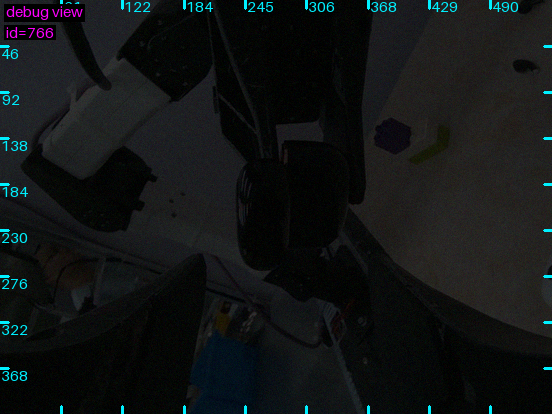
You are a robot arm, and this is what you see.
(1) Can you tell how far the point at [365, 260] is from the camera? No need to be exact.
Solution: ~23 inches.
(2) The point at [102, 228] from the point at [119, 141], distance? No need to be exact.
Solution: ~5 inches.
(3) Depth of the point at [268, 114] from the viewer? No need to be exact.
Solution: ~6 inches.
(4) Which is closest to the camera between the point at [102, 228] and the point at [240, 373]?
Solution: The point at [102, 228].
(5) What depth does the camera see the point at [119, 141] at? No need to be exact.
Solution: ~15 inches.
